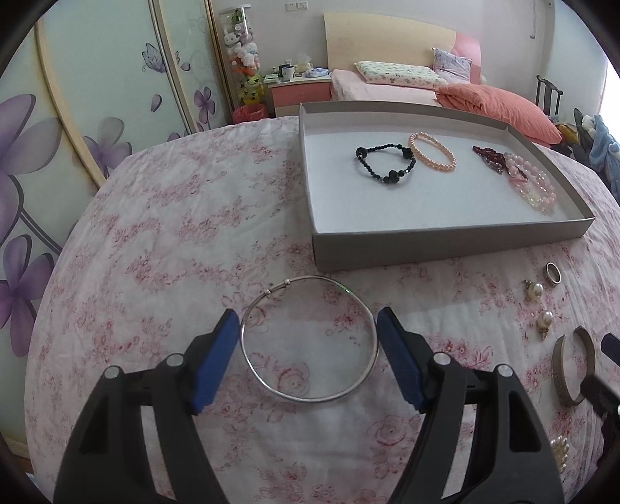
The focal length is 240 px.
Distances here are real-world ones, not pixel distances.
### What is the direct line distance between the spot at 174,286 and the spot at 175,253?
about 0.030 m

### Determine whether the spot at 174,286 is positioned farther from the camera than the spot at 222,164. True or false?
false

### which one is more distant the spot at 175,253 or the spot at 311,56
the spot at 311,56

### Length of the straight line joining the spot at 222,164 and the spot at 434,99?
about 1.521 m

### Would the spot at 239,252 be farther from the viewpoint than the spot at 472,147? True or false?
false

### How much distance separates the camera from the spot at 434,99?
about 1.110 m

